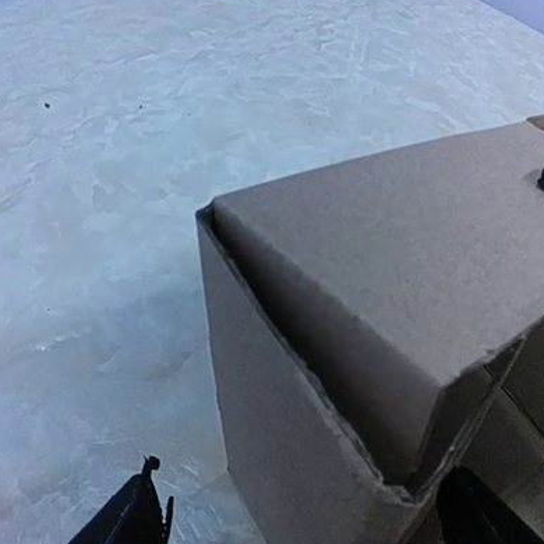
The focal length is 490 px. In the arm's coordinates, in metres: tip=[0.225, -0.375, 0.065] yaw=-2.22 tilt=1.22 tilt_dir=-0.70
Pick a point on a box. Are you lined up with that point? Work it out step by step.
Box: pixel (387, 289)
Where the gripper would land if it went straight down: (300, 495)
Offset right in the image ≈ 0.006 m
Offset up in the image ≈ 0.013 m
Image right, in the arm's axes = (cos(yaw), sin(yaw)) = (cos(-2.22), sin(-2.22)) = (-0.605, -0.797)
Image up, in the arm's axes = (-sin(yaw), cos(yaw)) = (0.797, -0.605)
Move = offset right * image right + offset up * image up = 0.006 * (-0.605, -0.797) + 0.013 * (0.797, -0.605) = (0.007, -0.013) m
Target = tip + move = (0.225, -0.375) + (0.007, -0.013) = (0.232, -0.388) m
Length of the move = sqrt(0.007^2 + (-0.013)^2) = 0.015 m
Lined up (within 0.02 m)? 0.015 < 0.02, so yes
